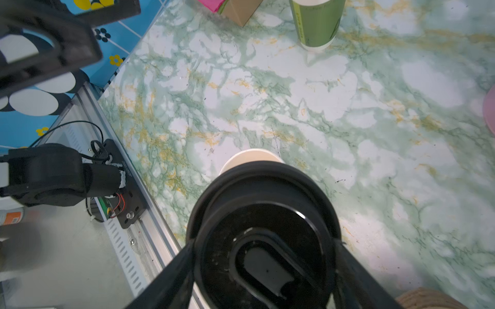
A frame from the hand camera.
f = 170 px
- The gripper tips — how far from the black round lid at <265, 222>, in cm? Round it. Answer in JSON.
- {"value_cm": 2}
